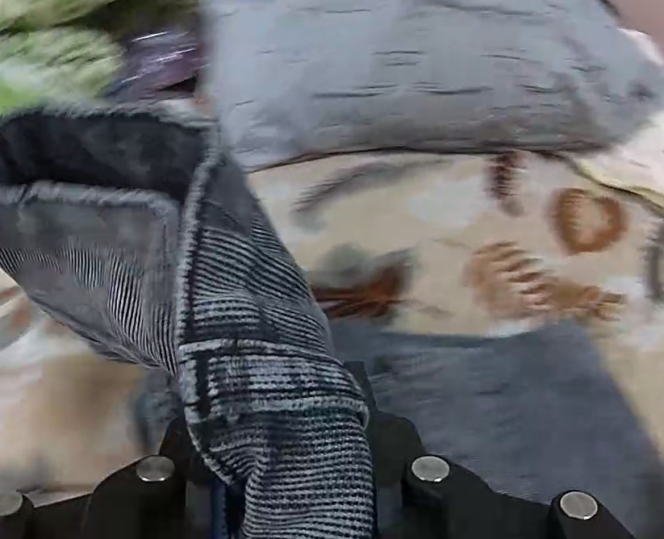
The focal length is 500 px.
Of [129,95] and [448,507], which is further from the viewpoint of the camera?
[129,95]

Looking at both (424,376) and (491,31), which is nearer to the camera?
(424,376)

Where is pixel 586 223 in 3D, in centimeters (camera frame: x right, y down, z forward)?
(30.6, -5.2, 53.7)

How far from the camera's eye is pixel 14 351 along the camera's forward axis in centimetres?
31.1

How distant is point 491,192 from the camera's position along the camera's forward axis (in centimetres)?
55.9

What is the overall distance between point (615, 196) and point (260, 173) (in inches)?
18.48

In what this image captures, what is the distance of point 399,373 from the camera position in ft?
1.03

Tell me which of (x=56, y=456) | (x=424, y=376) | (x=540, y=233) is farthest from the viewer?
(x=540, y=233)

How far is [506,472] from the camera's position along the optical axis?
27.3cm

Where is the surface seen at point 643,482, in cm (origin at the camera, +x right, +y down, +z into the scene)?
(21.7, 14.7, 26.9)

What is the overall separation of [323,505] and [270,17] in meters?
0.58

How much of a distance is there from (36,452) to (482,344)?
310 mm

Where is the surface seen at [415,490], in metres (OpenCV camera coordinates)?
(0.014, 0.036, 0.074)

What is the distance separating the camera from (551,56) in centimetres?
56.1

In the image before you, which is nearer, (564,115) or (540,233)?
(540,233)

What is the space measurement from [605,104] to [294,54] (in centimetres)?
41.4

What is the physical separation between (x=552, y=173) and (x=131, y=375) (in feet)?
1.84

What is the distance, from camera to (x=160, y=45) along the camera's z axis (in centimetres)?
65.9

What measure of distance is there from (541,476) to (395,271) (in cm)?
22.3

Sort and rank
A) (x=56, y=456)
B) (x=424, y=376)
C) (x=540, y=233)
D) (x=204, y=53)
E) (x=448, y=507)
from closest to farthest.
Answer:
1. (x=448, y=507)
2. (x=56, y=456)
3. (x=424, y=376)
4. (x=540, y=233)
5. (x=204, y=53)

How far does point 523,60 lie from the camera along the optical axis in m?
0.56

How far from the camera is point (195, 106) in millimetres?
633

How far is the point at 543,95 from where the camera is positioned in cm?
56.4
